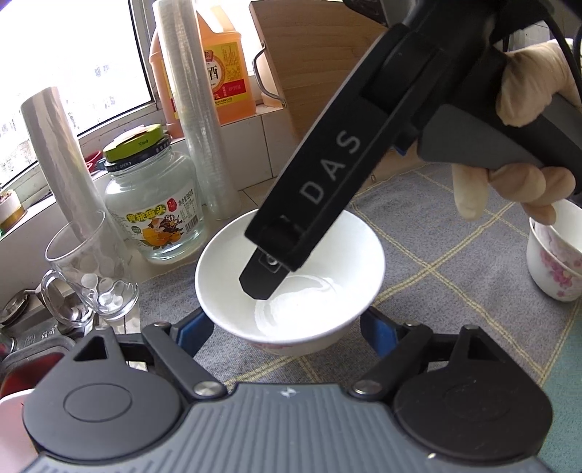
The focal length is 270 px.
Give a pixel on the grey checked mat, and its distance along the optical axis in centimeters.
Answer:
(455, 254), 23.8 centimeters

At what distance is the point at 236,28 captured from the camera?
0.998 ft

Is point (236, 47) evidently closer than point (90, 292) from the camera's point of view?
No

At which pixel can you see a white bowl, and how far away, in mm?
(320, 262), 174 mm

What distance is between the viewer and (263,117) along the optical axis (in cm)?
36.8

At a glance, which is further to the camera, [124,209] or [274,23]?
[274,23]

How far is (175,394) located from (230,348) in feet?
0.499

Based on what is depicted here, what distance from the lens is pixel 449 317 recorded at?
18.7 cm

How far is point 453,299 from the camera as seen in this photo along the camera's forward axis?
199 millimetres

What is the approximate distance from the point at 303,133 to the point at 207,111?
12.1cm

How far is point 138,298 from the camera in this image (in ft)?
0.833

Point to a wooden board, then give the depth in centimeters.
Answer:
[313, 54], 30.1 centimeters

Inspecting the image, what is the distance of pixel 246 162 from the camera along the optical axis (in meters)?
0.394

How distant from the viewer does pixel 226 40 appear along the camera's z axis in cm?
28.9

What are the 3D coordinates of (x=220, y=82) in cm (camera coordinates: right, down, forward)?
(-9.3, -22.3, 31.6)

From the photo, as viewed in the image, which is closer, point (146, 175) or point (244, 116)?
point (146, 175)

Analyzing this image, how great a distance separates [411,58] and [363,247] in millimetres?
113

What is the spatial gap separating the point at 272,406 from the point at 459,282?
0.742 ft

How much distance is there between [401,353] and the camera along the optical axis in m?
0.077

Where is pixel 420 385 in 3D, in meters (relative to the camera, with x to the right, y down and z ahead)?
(0.033, 0.035, 0.055)
